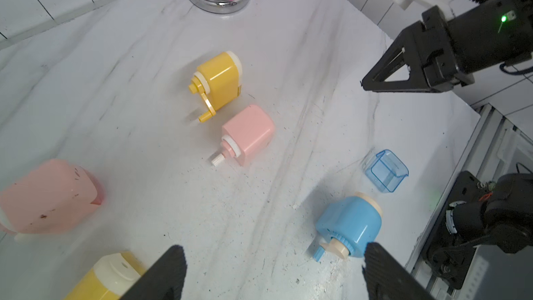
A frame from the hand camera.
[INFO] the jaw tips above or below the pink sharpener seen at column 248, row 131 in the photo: below
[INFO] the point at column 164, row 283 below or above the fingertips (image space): below
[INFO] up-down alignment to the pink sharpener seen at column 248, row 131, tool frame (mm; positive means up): -63
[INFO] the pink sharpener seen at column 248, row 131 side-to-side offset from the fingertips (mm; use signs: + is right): -17
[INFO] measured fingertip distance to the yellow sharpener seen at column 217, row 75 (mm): 281
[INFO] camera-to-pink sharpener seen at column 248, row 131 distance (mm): 316
